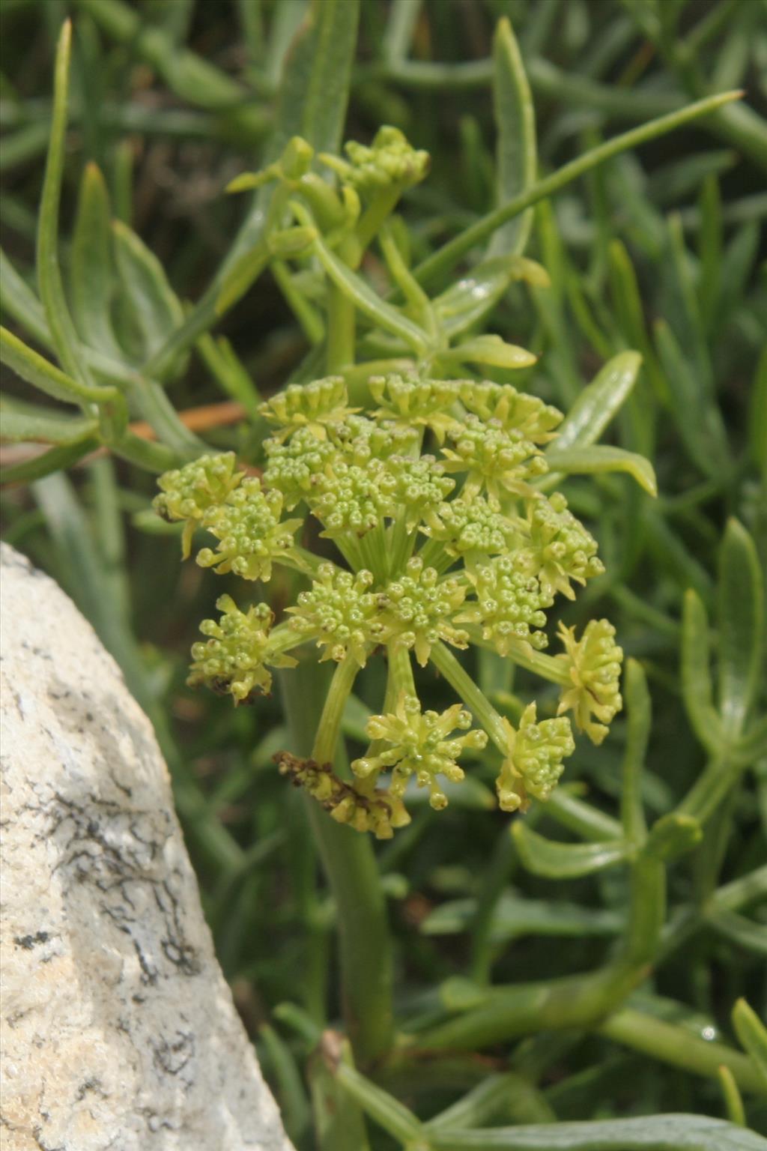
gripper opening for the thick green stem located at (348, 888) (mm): 6
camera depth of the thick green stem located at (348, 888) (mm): 249
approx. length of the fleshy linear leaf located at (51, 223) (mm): 43
